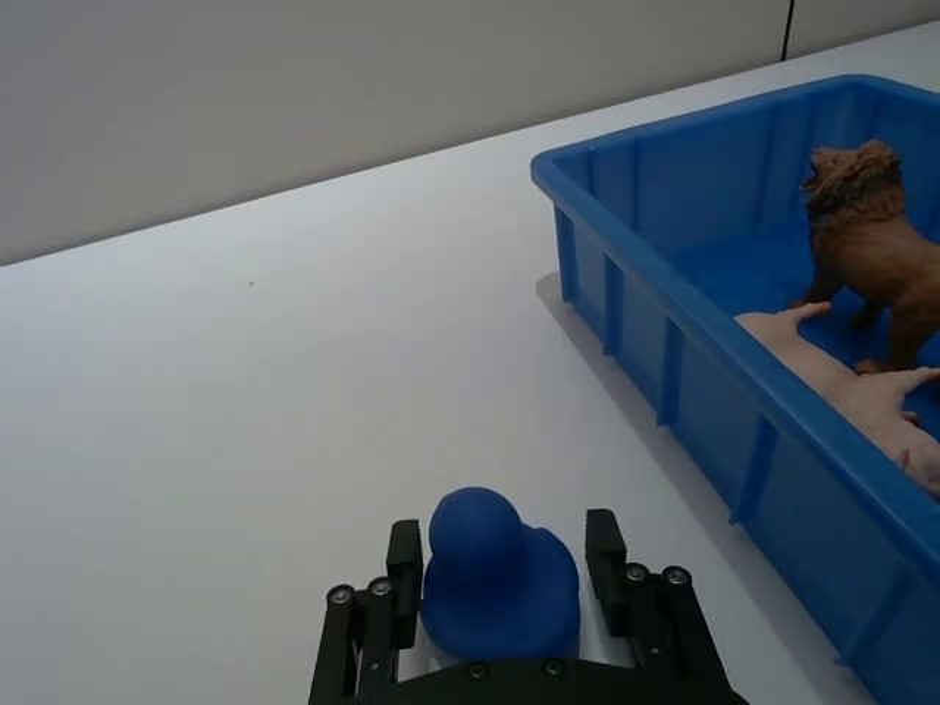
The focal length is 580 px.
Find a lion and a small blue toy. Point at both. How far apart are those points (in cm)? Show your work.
Lion: pixel (868, 222), depth ~ 20.4 cm
Small blue toy: pixel (500, 588), depth ~ 14.6 cm
Offset across the image ~ 17.0 cm
Depth offset = 20.4 - 14.6 = 5.8 cm
Total distance = sqrt(offset across the image**2 + depth offset**2) = sqrt(17.0**2 + 5.8**2) = 18.0 cm
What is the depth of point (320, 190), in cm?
41.1
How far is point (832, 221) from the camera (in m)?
0.21
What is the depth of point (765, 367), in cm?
14.3
